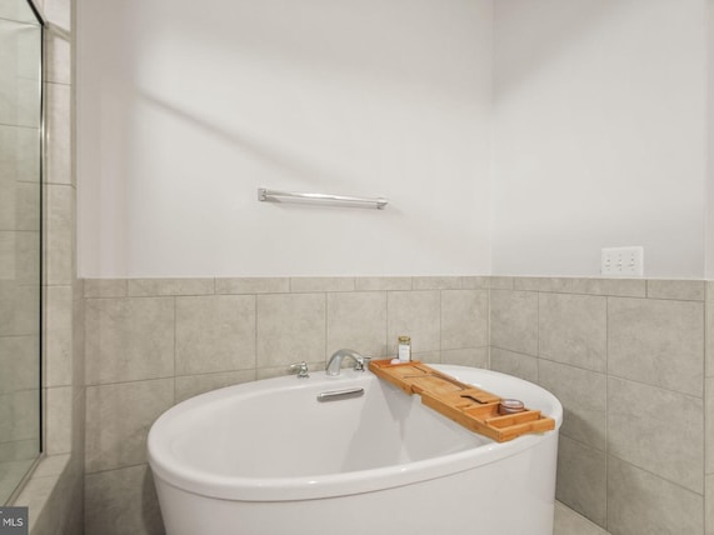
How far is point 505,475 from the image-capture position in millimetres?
1035

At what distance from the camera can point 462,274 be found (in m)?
2.00

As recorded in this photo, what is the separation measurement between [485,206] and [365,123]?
0.78 m

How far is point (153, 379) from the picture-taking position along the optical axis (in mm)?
1403

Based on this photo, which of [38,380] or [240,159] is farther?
[240,159]

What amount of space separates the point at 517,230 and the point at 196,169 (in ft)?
4.89

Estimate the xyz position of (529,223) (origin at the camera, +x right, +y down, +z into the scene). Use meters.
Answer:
(0.81, -0.21, 1.85)

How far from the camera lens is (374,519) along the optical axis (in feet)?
2.84

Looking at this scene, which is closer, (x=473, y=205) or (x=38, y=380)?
(x=38, y=380)

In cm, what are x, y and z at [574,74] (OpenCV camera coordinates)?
(91, -81, 166)

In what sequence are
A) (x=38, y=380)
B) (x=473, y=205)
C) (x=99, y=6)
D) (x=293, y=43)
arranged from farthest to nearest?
(x=473, y=205)
(x=293, y=43)
(x=99, y=6)
(x=38, y=380)

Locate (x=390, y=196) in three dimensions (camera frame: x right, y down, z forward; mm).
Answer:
(158, -337, 1841)

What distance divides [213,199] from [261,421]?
87 cm

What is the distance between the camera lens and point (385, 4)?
72.1 inches

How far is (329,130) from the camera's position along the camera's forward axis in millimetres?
1718

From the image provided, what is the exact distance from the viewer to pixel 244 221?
1.56 metres

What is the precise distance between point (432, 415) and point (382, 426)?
0.71ft

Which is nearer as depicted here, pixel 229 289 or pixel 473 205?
pixel 229 289

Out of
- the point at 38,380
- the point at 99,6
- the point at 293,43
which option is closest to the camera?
the point at 38,380

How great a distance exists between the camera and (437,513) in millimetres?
931

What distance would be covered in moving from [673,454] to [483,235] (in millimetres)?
1149

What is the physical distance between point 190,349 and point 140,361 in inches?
6.9

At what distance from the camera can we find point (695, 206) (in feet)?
4.17
